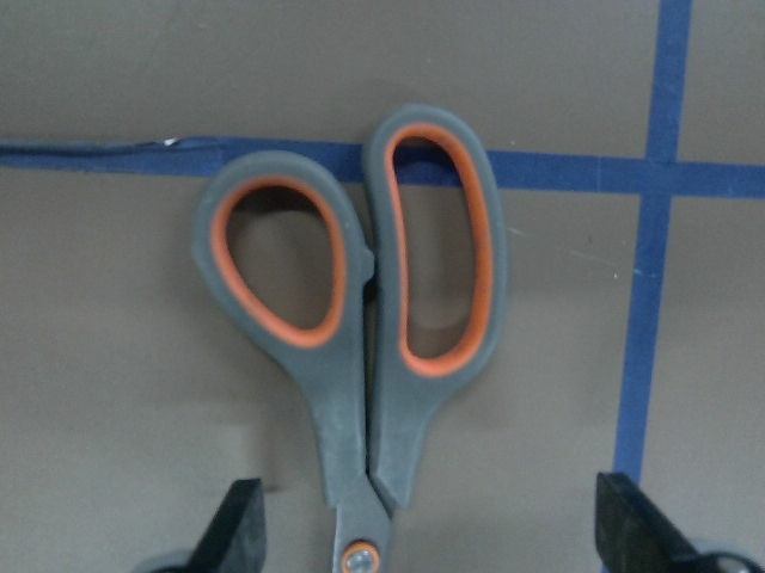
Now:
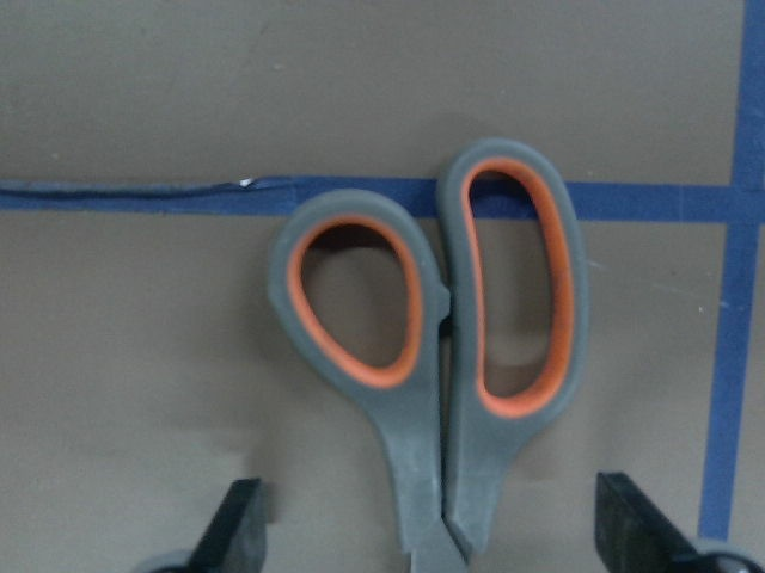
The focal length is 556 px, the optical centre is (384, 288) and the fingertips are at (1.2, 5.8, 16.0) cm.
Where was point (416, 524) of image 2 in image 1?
[341, 480]
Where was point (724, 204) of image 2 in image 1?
[639, 176]
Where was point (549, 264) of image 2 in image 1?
[471, 230]
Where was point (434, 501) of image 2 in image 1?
[358, 458]
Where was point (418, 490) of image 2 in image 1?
[342, 447]
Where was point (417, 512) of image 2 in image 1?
[342, 469]
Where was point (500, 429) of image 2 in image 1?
[421, 388]
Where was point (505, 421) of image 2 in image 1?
[426, 381]
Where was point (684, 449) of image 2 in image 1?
[598, 408]
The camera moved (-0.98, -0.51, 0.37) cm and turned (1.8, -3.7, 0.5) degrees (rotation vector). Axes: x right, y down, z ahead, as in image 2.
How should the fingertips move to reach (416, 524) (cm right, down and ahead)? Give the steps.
Match in image 1: (341, 480)
Lens distortion: small
With the camera's turn undone = (341, 480) rotated by (-1.8, 3.7, -0.5) degrees = (378, 499)
Parallax in x = 378 - 416 = -38 px
Pixels from centre = 378 - 384 = -6 px
Depth = (focal length · move right - pixels from centre · move ahead) / parallax = (556 · (-0.98) - (-6) · 0.37) / (-38) = (-544.88 - (-2.22)) / (-38) = -542.66 / (-38) = 14.3 cm
Right of the camera = (x - centre x) · depth / focal length = (416 - 384) · 14.3 / 556 = 0.8 cm
Down from the camera = (y - centre y) · depth / focal length = (524 - 288) · 14.3 / 556 = 6.1 cm
Offset = (right, down, depth) - fingertips = (0.8, 6.1, 14.3) - (1.2, 5.8, 16.0) = (-0.4, 0.3, -1.7) cm
If I closed now, would that point be between the fingertips? yes
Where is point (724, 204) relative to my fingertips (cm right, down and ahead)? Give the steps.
Match in image 1: (639, 176)
Lens distortion: small
With the camera's turn undone = (639, 176) rotated by (-1.8, 3.7, -0.5) degrees = (681, 188)
Parallax in x = 681 - 724 = -43 px
Pixels from centre = 681 - 384 = 297 px
Depth = (focal length · move right - pixels from centre · move ahead) / parallax = (556 · (-0.98) - 297 · 0.37) / (-43) = (-544.88 - 109.89) / (-43) = -654.77 / (-43) = 15.2 cm
Right of the camera = (x - centre x) · depth / focal length = (724 - 384) · 15.2 / 556 = 9.3 cm
Down from the camera = (y - centre y) · depth / focal length = (204 - 288) · 15.2 / 556 = -2.3 cm
Offset = (right, down, depth) - fingertips = (9.3, -2.3, 15.2) - (1.2, 5.8, 16.0) = (8.1, -8.1, -0.8) cm
If I closed now, would that point be between the fingertips? no
